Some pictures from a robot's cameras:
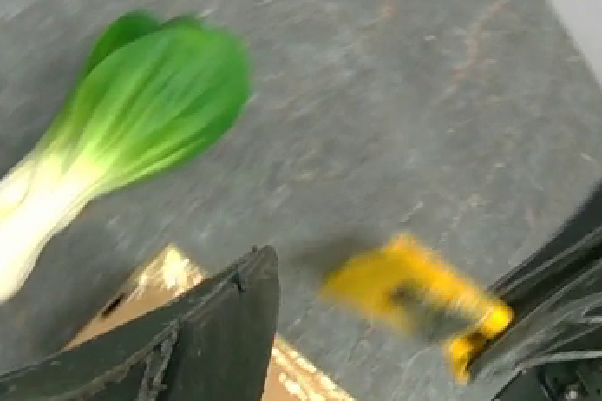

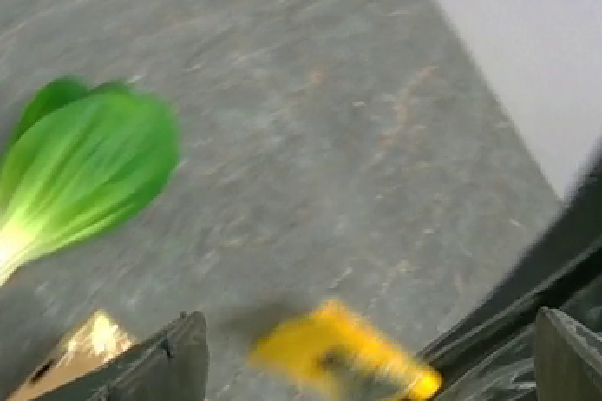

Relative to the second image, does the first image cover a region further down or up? Down
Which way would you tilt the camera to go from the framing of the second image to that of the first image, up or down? Down
